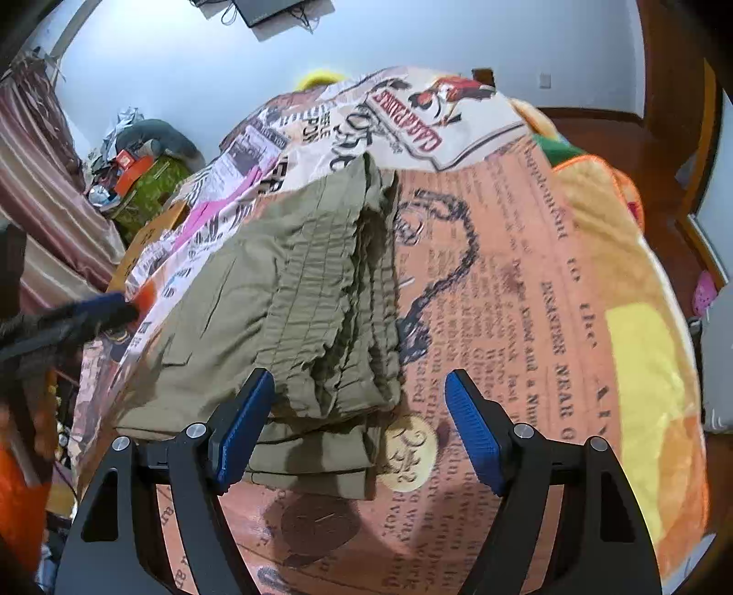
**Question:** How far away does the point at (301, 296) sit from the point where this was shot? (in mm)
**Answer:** about 169 mm

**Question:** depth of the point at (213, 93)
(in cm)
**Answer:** about 110.8 cm

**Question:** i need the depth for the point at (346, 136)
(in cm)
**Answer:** about 44.8 cm

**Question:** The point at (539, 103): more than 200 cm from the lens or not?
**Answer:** no

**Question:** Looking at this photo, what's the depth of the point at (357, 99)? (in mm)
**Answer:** about 505 mm

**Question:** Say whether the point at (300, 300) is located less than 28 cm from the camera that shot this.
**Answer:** yes

